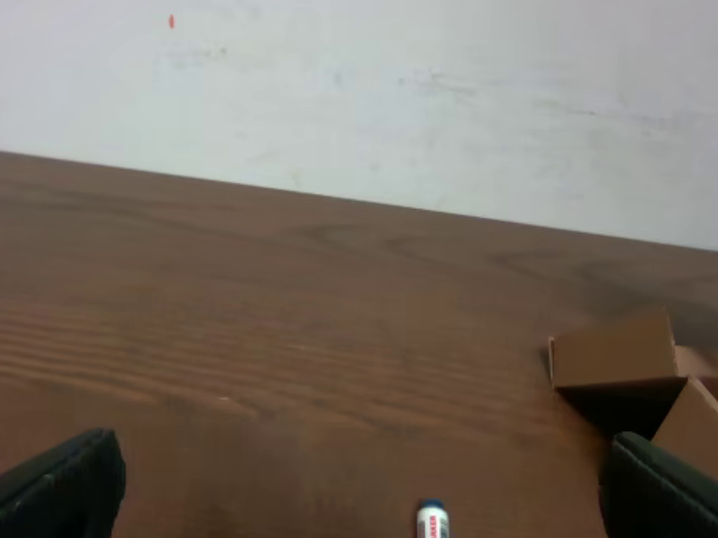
Query: Find the depth of the surface at x=58, y=105.
A) 12.2 cm
B) 58.5 cm
C) 26.7 cm
Result: B
Query: Of the two, the surface at x=671, y=233 and the surface at x=607, y=363, which one is farther back?
A) the surface at x=607, y=363
B) the surface at x=671, y=233
Result: B
Query: Compute the depth of the surface at x=349, y=187 in camera coordinates.
A) 31.5 cm
B) 61.9 cm
Result: B
Query: Who is nearer to the camera, the surface at x=484, y=202 or the surface at x=209, y=26?
A) the surface at x=484, y=202
B) the surface at x=209, y=26
Result: B
